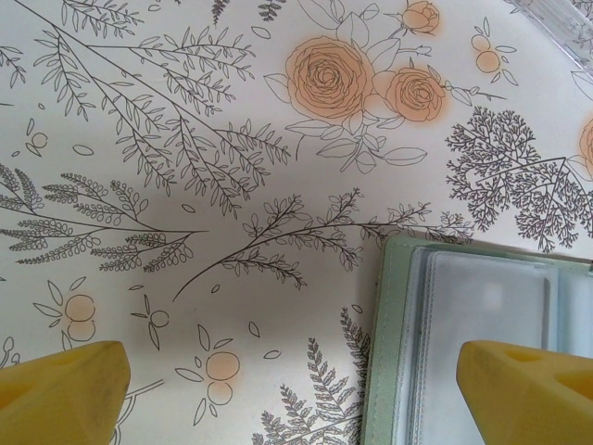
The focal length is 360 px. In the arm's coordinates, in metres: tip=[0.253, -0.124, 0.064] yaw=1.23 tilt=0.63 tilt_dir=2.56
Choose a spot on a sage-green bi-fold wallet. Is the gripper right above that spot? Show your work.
Sage-green bi-fold wallet: at (447, 296)
Where the gripper would land: (283, 329)
Gap right in the image ≈ 0.066 m
Gap up in the image ≈ 0.012 m
Image right, in the arm's axes = (cos(yaw), sin(yaw)) = (cos(1.23), sin(1.23)) = (0.334, 0.942)
Image up, in the arm's axes = (-sin(yaw), cos(yaw)) = (-0.942, 0.334)
Move = gap right × image right + gap up × image up = 0.066 × (0.334, 0.942) + 0.012 × (-0.942, 0.334) = (0.011, 0.066) m
Target = tip + move = (0.253, -0.124) + (0.011, 0.066) = (0.264, -0.058) m
Length of the move = √(0.011² + 0.066²) = 0.067 m
Lined up (within 0.02 m)? 0.067 ≥ 0.02, so no
